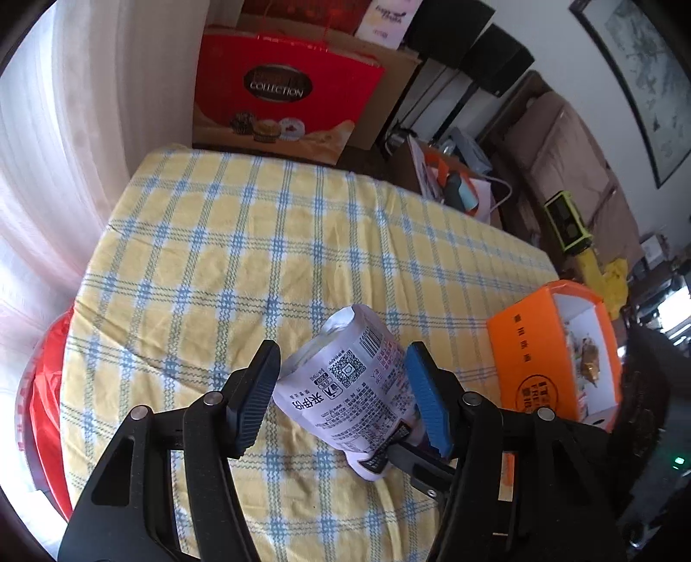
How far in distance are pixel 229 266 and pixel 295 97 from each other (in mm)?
368

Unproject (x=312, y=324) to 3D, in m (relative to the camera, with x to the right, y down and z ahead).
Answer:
(-0.019, 0.029, 0.166)

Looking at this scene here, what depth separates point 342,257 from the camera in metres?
0.20

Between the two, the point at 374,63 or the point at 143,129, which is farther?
the point at 374,63

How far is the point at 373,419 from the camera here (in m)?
0.12

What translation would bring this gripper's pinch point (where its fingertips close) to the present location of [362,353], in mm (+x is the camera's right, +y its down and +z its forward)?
(9, 0, -9)

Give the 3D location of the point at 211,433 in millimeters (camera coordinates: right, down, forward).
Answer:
(-35, 42, 56)

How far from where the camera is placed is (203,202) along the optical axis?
17.7 cm

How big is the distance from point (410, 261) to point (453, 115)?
820 millimetres

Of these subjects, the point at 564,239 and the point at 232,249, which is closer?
the point at 232,249

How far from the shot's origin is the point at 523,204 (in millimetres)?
647

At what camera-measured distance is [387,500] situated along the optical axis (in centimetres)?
12.2

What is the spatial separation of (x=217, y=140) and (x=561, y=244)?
0.81 meters

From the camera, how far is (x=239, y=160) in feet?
0.68

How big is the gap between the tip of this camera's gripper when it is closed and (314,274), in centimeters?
6.7

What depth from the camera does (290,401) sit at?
11.5 centimetres

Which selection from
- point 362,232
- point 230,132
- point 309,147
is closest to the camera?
point 362,232

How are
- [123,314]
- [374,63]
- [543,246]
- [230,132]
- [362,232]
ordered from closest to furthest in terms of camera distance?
[123,314], [362,232], [374,63], [230,132], [543,246]

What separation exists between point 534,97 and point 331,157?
882mm

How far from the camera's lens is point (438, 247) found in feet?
0.81

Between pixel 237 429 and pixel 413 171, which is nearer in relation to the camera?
pixel 237 429

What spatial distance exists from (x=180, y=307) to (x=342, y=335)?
100 millimetres

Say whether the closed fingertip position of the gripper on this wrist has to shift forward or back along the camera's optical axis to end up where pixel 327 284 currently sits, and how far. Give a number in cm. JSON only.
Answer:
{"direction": "forward", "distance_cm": 5.3}

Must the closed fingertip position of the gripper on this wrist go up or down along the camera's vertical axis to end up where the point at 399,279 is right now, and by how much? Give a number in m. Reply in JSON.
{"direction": "up", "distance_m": 0.034}

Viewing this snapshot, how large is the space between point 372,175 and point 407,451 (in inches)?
21.71

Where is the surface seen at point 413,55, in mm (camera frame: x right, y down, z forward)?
(149, -472, 402)

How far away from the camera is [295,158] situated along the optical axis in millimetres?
498
